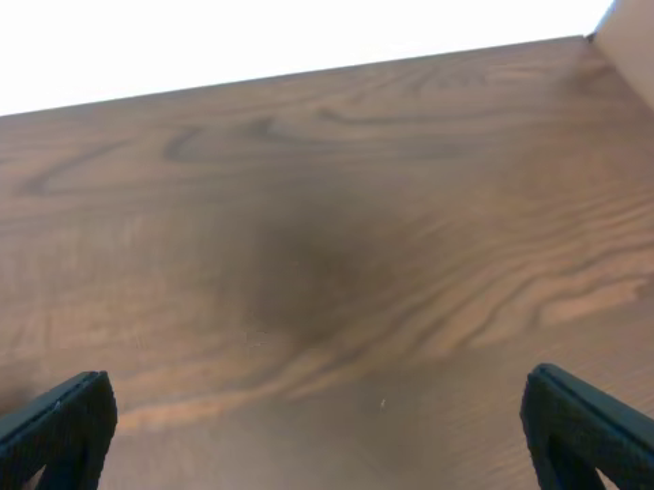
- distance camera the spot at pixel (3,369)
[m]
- approximately 0.320 m
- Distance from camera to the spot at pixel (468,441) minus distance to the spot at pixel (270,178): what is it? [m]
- approximately -0.107 m
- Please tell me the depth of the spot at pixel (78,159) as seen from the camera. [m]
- approximately 0.423 m
